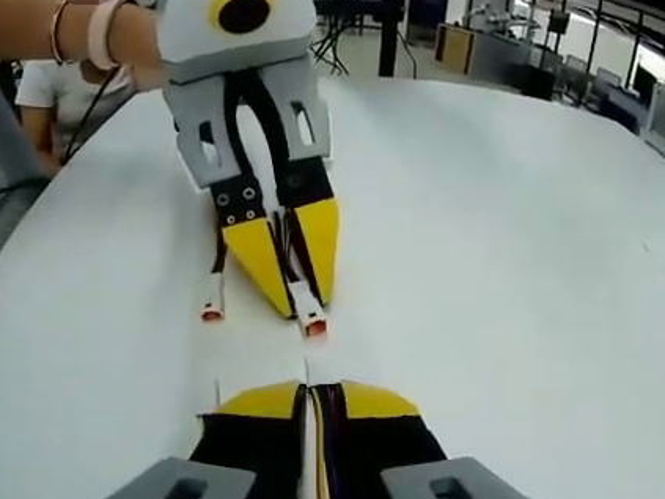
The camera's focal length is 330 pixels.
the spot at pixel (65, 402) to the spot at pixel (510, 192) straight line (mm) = 350
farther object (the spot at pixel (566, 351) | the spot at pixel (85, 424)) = spot at pixel (566, 351)
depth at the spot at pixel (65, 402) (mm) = 105
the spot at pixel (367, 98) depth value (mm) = 426
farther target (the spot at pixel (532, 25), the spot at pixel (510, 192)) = spot at pixel (532, 25)
